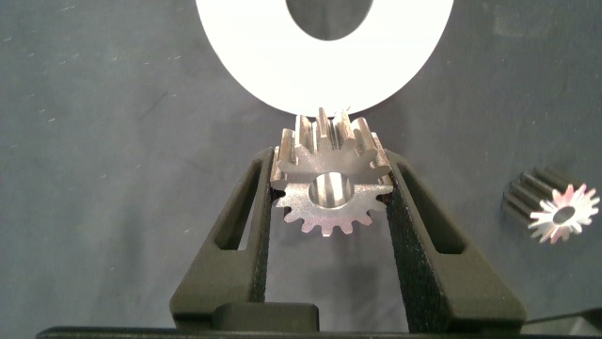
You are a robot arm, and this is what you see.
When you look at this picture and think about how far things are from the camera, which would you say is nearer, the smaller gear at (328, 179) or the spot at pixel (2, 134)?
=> The smaller gear at (328, 179).
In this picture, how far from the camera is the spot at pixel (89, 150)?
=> It's 194 millimeters away.
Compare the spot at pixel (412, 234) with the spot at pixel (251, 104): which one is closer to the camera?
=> The closer one is the spot at pixel (412, 234).
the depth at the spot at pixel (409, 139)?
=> It's 214 millimeters away.
